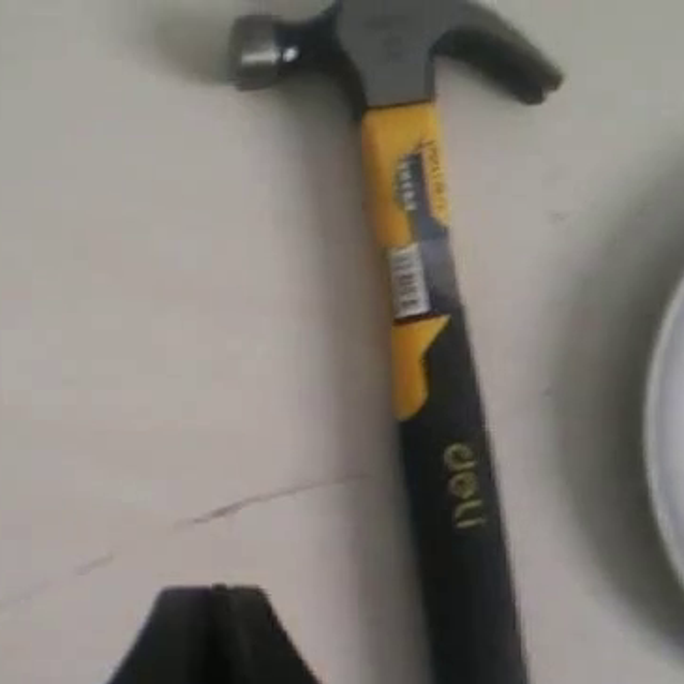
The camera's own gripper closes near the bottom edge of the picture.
Q1. how far left-right is the hammer at pixel (381, 45) relative to the hand
A1. 55 millimetres right

Q2. how far is the hammer at pixel (381, 45) in front of gripper along the direction its pointing
A2. 227 millimetres

Q3. State the up/down offset of the hammer at pixel (381, 45) from the gripper's pointing line in the gripper's own frame.
A3. 76 millimetres up

